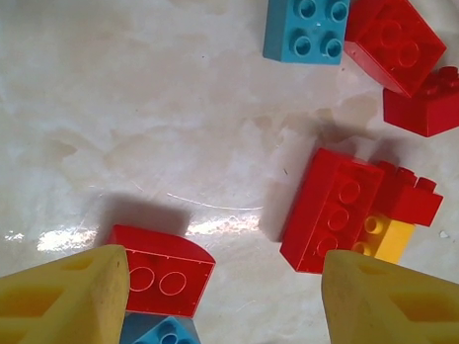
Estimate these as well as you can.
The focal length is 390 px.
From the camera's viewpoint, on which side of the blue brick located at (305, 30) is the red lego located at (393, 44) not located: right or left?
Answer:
left
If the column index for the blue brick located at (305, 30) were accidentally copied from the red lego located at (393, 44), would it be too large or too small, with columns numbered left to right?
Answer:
too large
